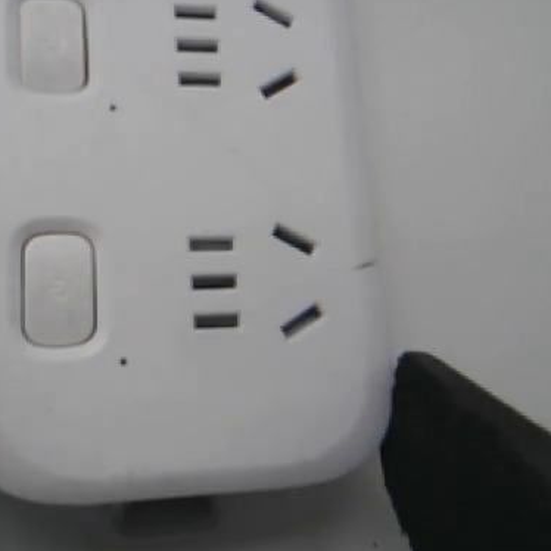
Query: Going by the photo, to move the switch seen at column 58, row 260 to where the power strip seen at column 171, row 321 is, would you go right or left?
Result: Right
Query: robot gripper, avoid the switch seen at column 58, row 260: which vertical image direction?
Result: Down
